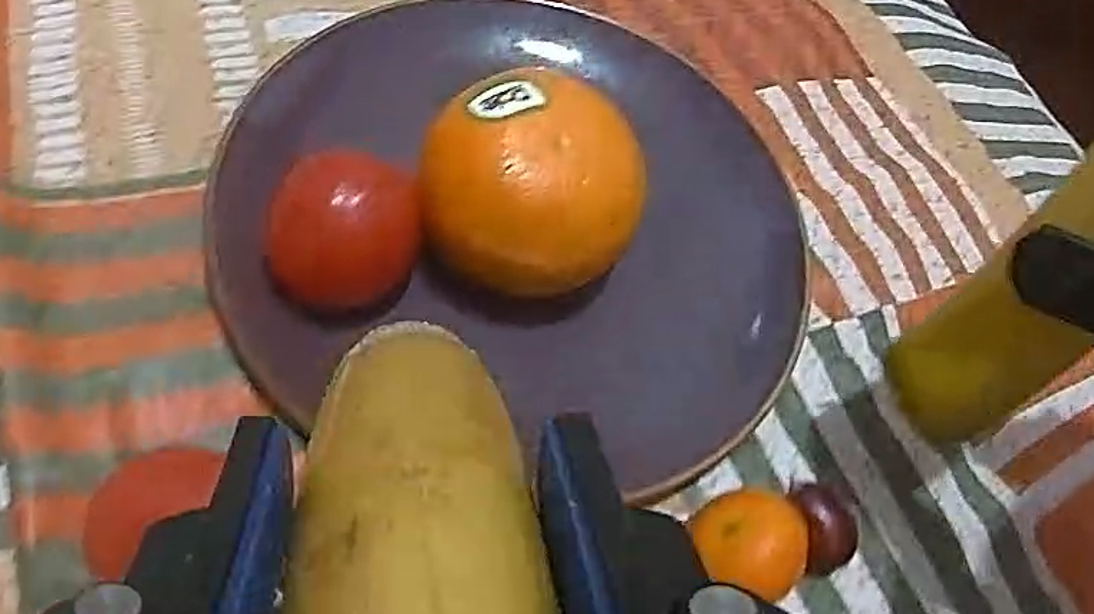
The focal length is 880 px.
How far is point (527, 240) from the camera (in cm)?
24.2
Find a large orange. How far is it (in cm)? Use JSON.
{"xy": [533, 181], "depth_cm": 24.0}
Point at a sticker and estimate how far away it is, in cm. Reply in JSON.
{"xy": [508, 96], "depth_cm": 24.7}
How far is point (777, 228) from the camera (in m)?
0.284
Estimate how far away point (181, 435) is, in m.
0.231
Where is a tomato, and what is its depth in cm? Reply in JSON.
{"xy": [342, 220], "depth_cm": 23.9}
